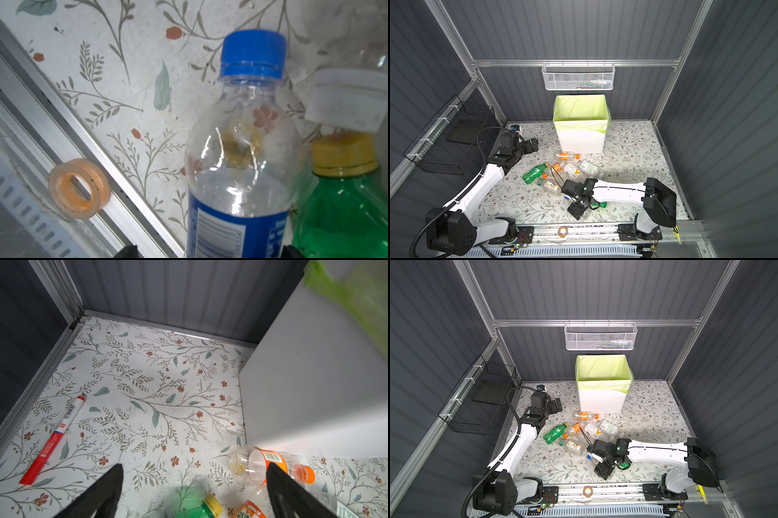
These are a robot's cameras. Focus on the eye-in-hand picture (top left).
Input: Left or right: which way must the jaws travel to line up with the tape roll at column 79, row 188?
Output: Left.
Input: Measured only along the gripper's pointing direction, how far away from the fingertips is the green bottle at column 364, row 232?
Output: About 0.5 cm.
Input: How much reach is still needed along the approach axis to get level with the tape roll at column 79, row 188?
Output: About 6.9 cm.
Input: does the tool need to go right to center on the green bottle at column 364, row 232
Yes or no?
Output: Yes.
